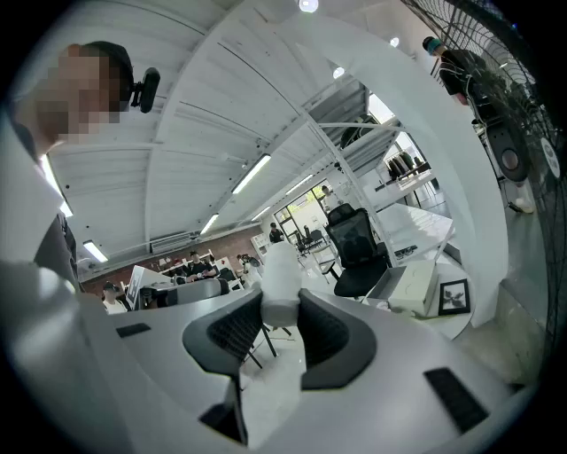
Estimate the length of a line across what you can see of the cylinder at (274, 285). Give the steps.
Actual size: about 3.3 cm
Edge pixels: (260, 285), (301, 285)
Size in the image = 301 - 260 = 41 px
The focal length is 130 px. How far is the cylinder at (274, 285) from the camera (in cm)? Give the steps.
Depth = focal length * actual size / size in the image = 130 * 3.3 / 41 = 10.5 cm
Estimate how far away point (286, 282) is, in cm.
10.1
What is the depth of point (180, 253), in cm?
403.2
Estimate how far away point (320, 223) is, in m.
5.093
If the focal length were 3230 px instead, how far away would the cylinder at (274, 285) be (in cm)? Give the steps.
Depth = focal length * actual size / size in the image = 3230 * 3.3 / 41 = 260.0 cm
